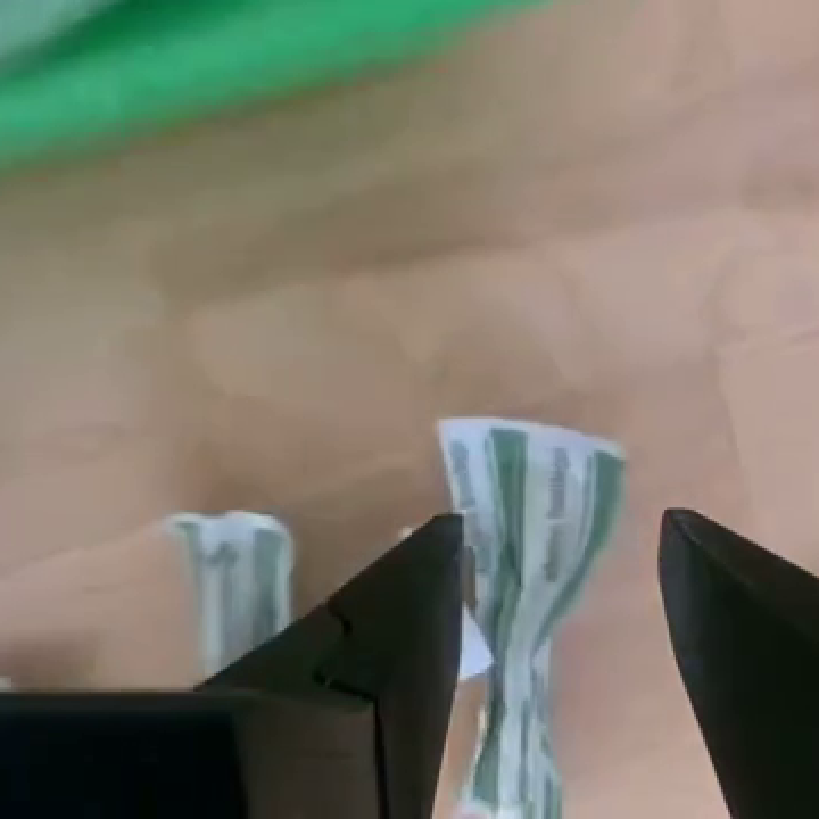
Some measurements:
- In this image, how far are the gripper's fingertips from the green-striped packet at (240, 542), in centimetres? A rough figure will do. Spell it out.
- six centimetres
